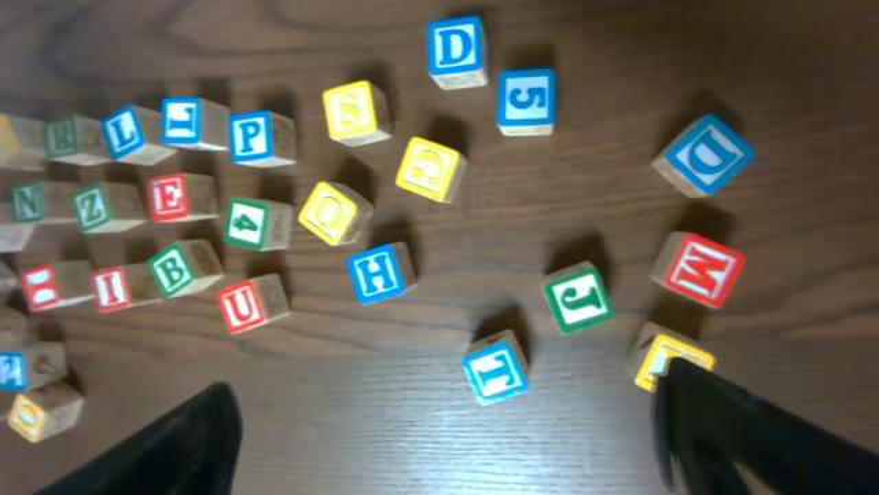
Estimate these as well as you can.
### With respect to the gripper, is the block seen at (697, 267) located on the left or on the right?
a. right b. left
a. right

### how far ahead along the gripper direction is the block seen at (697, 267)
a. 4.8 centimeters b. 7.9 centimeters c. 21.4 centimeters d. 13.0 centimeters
d. 13.0 centimeters

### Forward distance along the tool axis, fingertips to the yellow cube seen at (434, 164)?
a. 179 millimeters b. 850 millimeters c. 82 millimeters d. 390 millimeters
a. 179 millimeters

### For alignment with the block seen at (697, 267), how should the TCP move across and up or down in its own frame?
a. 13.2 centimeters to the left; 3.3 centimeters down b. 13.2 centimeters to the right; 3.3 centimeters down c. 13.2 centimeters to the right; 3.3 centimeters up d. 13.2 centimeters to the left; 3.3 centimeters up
b. 13.2 centimeters to the right; 3.3 centimeters down

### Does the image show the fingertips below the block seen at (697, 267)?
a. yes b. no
a. yes

